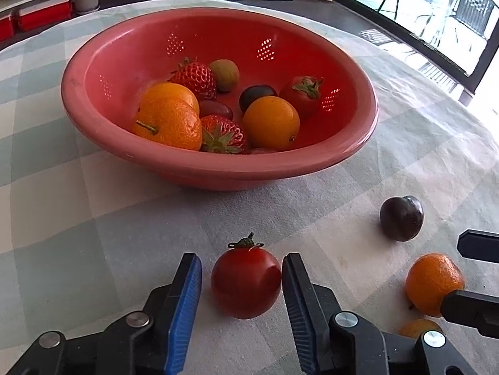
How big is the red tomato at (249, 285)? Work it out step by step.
Physical size ≈ 3.1 cm
Edge pixels: (220, 256), (271, 307)
Apparent size = √((271 - 220)² + (307 - 256)²) = 72 px
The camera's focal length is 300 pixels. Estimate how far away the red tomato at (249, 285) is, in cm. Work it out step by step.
Depth = focal length · physical size / apparent size = 300 · 3.1 / 72 = 12.9 cm
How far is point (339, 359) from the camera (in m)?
0.066
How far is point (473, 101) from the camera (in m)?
1.485
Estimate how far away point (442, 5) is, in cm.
164.4
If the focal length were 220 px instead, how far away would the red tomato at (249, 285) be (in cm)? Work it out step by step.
Depth = focal length · physical size / apparent size = 220 · 3.1 / 72 = 9.5 cm
